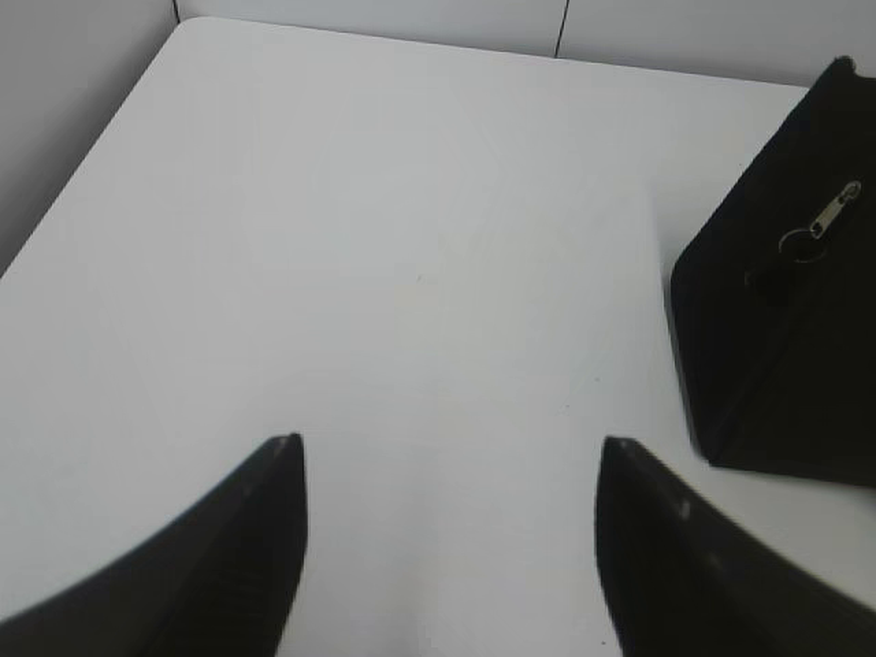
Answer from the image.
Prompt: I need to center on the zipper near (824, 221). Shift left or right? Answer in JSON.
Response: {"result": "right"}

